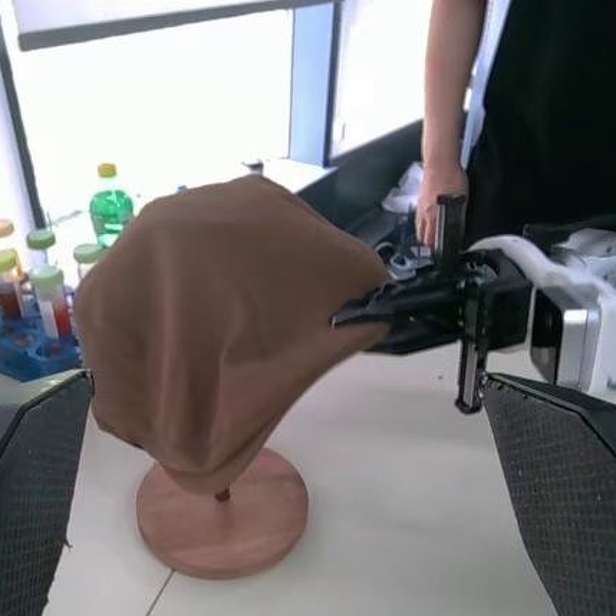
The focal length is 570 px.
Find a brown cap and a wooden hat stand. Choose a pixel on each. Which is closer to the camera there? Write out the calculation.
Brown cap: pixel (204, 312), depth ≈ 29.9 cm
Wooden hat stand: pixel (230, 534), depth ≈ 43.2 cm
Compare the depths: 29.9 < 43.2
Closer to the camera: brown cap
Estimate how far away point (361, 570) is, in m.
0.415
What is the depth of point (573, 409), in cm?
7.5
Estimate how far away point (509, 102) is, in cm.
80.1
